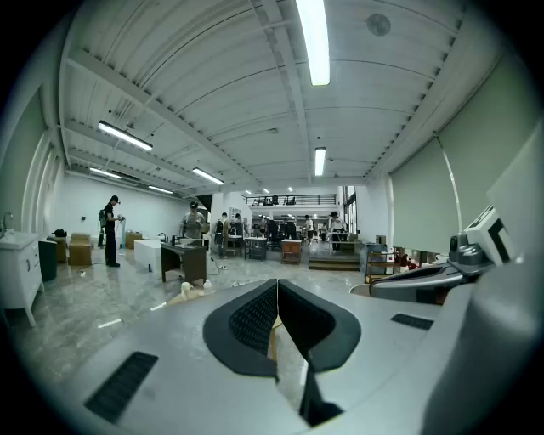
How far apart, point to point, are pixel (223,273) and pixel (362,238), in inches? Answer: approx. 177.7 in
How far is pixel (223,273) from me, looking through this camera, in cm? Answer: approx. 274.2 cm
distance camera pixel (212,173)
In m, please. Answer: approx. 3.797 m
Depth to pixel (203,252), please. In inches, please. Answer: approx. 78.1 in
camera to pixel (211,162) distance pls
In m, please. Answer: approx. 3.088 m
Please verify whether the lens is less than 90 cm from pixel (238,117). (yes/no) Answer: no
